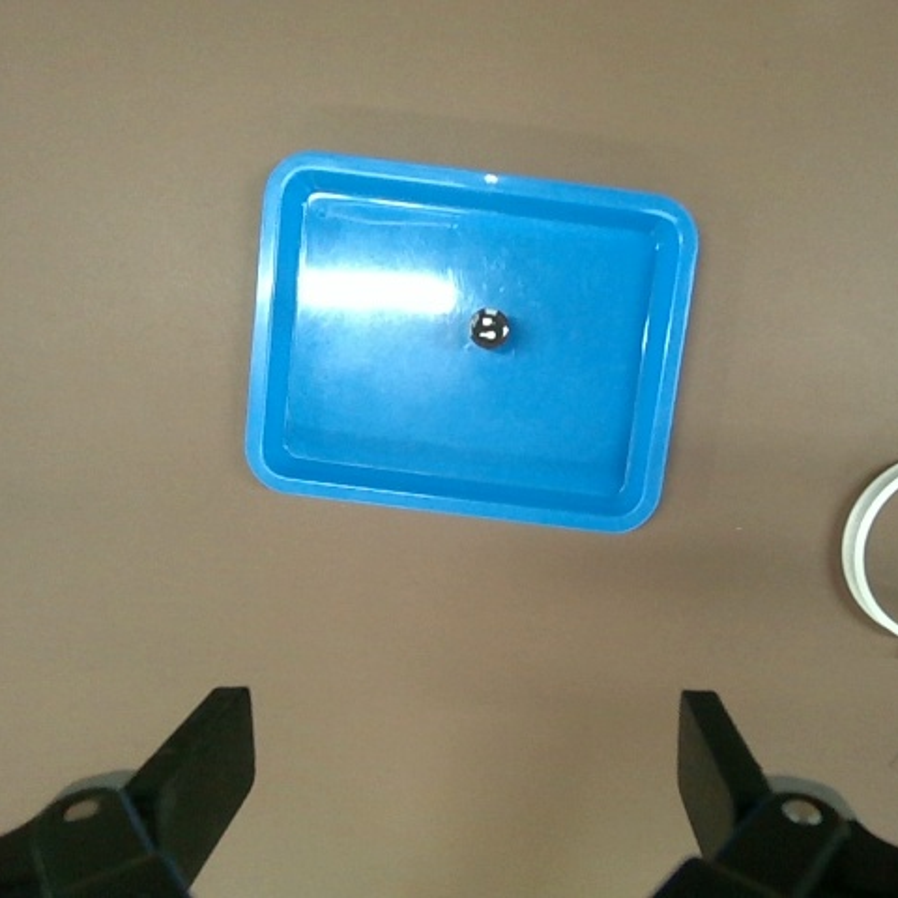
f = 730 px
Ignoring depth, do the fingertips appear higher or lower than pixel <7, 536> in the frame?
Lower
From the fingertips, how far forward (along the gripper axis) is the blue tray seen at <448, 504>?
Approximately 42.1 centimeters
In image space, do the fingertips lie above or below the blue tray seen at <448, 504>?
Below
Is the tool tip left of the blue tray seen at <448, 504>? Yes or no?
No
